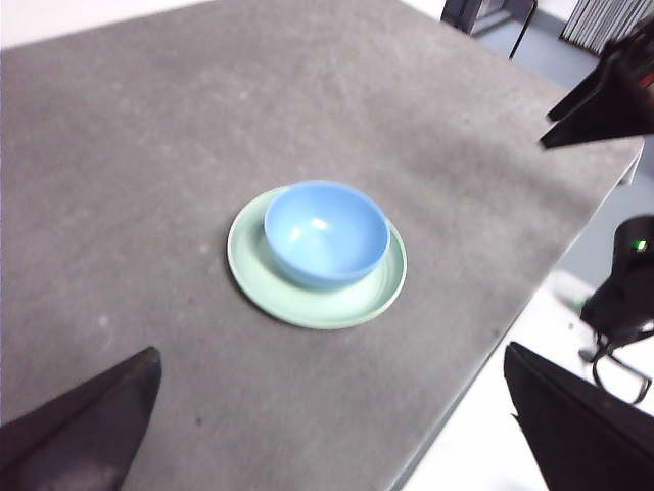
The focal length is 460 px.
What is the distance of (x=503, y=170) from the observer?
0.715 m

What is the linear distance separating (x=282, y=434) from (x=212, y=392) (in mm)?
73

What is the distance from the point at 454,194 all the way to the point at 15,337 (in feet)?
1.760

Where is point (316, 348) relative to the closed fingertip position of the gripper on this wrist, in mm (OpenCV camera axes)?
(-20, 72, 337)

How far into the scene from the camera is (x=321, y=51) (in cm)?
84.9

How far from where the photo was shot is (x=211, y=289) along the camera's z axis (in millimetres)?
482

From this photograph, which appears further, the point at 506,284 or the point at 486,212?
the point at 486,212

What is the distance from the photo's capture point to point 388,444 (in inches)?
16.21

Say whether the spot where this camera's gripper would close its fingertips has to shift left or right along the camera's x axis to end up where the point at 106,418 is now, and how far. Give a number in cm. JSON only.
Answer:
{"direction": "left", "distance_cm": 4.9}

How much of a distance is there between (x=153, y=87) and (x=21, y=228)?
0.987ft

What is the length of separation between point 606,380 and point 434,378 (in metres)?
0.188

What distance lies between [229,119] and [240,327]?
0.348m

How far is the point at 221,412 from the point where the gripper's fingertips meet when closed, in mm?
319

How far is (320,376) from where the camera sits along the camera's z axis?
441 millimetres

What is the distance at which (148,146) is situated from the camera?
0.607 m

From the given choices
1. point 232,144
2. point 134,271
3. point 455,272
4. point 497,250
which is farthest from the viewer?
point 232,144

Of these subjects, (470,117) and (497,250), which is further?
(470,117)

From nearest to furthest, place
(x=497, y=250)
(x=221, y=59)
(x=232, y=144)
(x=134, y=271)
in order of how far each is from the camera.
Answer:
(x=134, y=271)
(x=497, y=250)
(x=232, y=144)
(x=221, y=59)

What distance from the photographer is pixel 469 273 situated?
0.563 meters

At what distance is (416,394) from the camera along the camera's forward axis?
0.448m

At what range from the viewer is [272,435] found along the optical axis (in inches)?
15.71

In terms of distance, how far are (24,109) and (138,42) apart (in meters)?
0.232

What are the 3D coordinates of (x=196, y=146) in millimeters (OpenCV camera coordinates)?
(-186, -133, 624)

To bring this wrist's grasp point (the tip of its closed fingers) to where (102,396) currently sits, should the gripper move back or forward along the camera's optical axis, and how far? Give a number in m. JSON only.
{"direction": "back", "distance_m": 0.027}

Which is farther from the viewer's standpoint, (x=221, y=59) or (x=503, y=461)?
(x=221, y=59)

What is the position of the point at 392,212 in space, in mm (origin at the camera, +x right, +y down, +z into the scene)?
(76, -45, 612)

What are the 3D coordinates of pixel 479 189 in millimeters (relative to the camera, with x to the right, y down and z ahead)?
(210, -82, 675)
